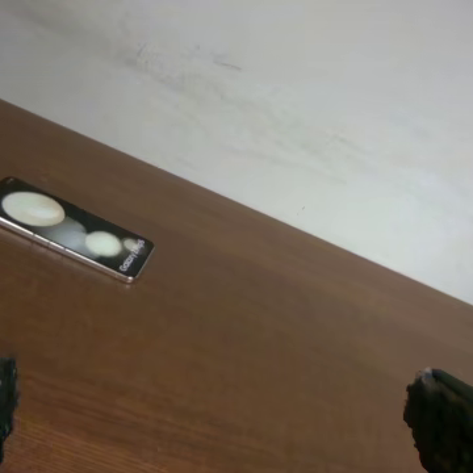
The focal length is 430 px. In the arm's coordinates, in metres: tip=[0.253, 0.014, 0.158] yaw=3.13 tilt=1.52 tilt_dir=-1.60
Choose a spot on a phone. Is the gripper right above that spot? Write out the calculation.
Phone: pixel (34, 214)
Where the gripper would land: below the picture
Offset right in the picture ≈ -0.123 m
Offset up in the picture ≈ 0.292 m
Picture right, in the arm's axes = (cos(yaw), sin(yaw)) = (cos(3.13), sin(3.13)) = (-1.000, 0.012)
Picture up, in the arm's axes = (-sin(yaw), cos(yaw)) = (-0.012, -1.000)
Move = offset right × picture right + offset up × picture up = -0.123 × (-1.000, 0.012) + 0.292 × (-0.012, -1.000) = (0.119, -0.293) m
Goal = tip + move = (0.253, 0.014) + (0.119, -0.293) = (0.372, -0.279) m
Length of the move = √(0.119² + (-0.293)²) = 0.316 m
Lined up (within 0.02 m)? 0.316 ≥ 0.02, so no
